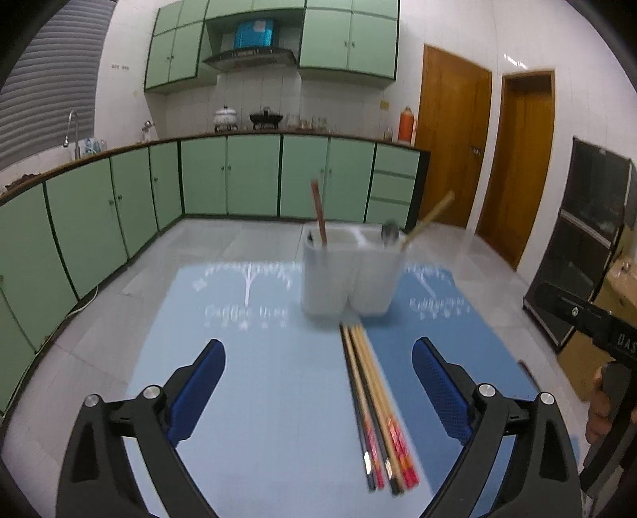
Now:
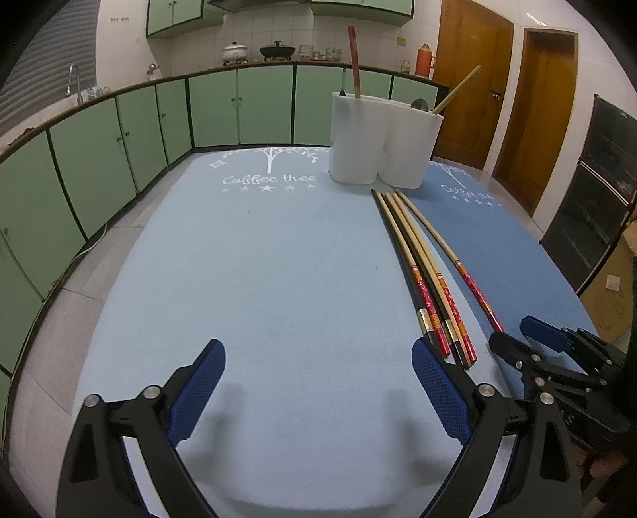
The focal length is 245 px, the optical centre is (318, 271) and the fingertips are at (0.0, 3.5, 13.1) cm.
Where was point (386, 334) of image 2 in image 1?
[335, 473]
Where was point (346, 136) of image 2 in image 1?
[314, 281]
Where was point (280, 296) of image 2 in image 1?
[255, 444]
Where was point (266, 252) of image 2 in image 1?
[244, 402]
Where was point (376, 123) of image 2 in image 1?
[342, 267]
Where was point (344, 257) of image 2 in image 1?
[307, 409]
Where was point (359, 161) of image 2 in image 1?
[327, 299]
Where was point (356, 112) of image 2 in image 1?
[323, 261]
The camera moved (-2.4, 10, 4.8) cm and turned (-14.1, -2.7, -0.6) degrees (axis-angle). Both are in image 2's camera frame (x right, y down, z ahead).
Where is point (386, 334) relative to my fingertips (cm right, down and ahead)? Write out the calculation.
Match in image 1: (335, 473)
Lens distortion: too large to triangulate
Depth by eye ≈ 16.4 cm
Right of the camera ≈ 4.8 cm
Down from the camera ≈ 4.4 cm
From the fingertips = (right, down, depth) - fingertips = (4.8, 4.4, 16.4) - (0.0, 3.5, 13.1) = (4.8, 0.9, 3.3) cm
Between the fingers? no
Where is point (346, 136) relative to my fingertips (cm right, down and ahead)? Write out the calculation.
Match in image 1: (314, 281)
Lens distortion: too large to triangulate
Depth by eye ≈ 27.3 cm
Right of the camera ≈ 3.5 cm
Down from the camera ≈ -16.9 cm
From the fingertips = (right, down, depth) - fingertips = (3.5, -16.9, 27.3) - (0.0, 3.5, 13.1) = (3.5, -20.4, 14.2) cm
Between the fingers? no
